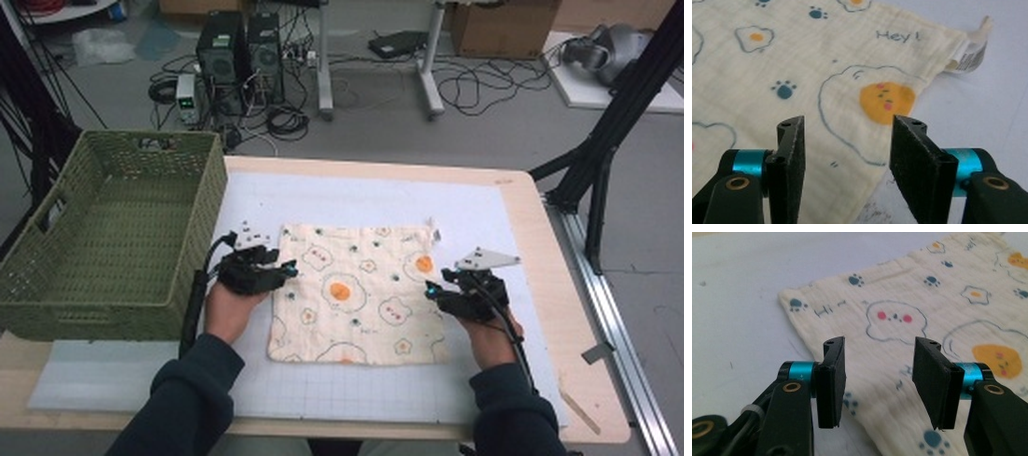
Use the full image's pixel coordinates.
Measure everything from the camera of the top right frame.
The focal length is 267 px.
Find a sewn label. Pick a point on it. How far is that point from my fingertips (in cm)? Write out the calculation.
Where the fingertips would meet: pixel (842, 143), depth ≈ 11.2 cm
Sewn label: pixel (970, 49), depth ≈ 20.2 cm
Ahead = object depth - fingertip depth = 20.2 - 11.2 = 9.0 cm
Right of the fingertips ≈ 10.6 cm
Down from the fingertips ≈ -6.7 cm
Distance = sqrt(ahead^2 + right^2 + down^2) = sqrt(9.0^2 + 10.6^2 + (-6.7)^2) = 15.4 cm
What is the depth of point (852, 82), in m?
0.179
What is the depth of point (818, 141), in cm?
15.4
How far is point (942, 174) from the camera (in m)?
0.071
